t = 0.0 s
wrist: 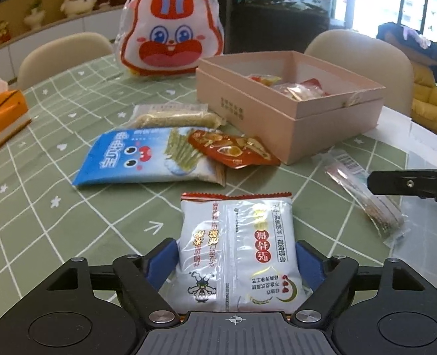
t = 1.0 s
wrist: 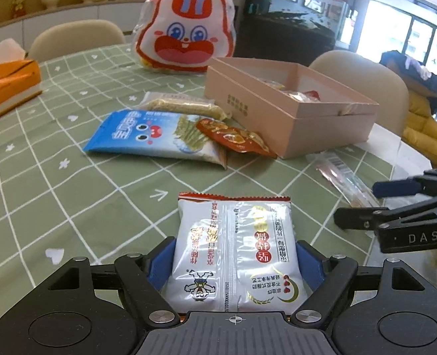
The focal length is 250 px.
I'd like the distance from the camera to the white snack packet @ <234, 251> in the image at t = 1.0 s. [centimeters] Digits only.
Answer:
14
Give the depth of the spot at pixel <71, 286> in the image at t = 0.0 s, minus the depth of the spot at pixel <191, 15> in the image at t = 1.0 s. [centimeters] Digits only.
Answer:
-35
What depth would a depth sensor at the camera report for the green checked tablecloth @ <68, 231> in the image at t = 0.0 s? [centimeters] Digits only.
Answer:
18
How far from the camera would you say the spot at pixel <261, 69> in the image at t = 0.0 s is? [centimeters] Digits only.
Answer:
39
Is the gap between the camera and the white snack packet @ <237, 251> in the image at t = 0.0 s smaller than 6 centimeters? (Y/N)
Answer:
N
